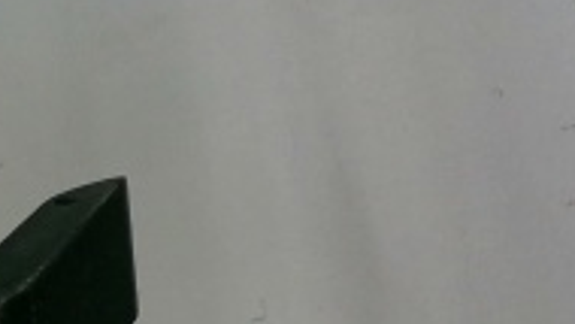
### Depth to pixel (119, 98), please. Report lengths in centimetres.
about 23.5 cm

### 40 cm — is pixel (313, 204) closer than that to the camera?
yes

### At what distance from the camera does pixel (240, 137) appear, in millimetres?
about 231 mm

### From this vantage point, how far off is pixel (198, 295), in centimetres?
about 22.5 cm

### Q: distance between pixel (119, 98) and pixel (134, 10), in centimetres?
about 3.2 cm

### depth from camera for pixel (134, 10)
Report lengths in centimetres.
about 23.9 cm

